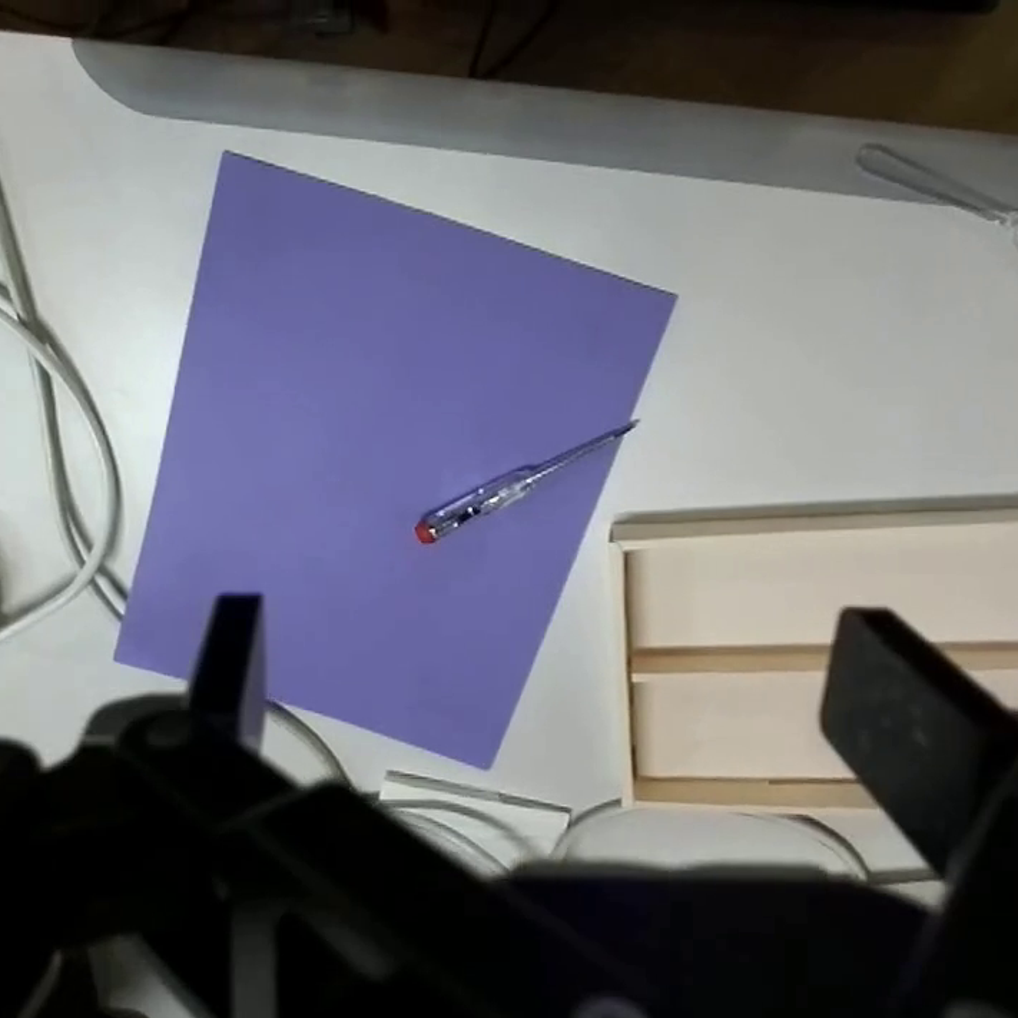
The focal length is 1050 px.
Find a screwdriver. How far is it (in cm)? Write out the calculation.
Position in the image: (496, 496)
Edge pixels: (416, 535), (635, 423)
Size in pixels = sqrt((635 - 416)**2 + (535 - 423)**2) = 246 px
Real size ~ 14.1 cm
Depth = focal length * real size / size in pixels = 1050 * 14.1 / 246 = 60.2 cm
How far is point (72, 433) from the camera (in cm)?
66.2
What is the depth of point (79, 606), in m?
0.71
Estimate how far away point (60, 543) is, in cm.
69.3
